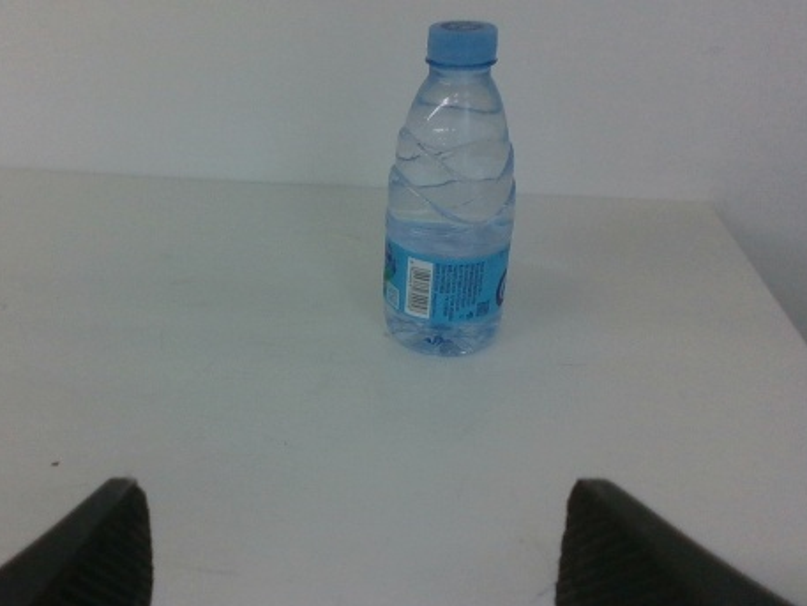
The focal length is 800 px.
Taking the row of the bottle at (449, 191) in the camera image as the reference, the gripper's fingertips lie below it.
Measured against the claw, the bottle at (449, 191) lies right.
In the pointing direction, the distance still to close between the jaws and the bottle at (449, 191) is 27 cm.
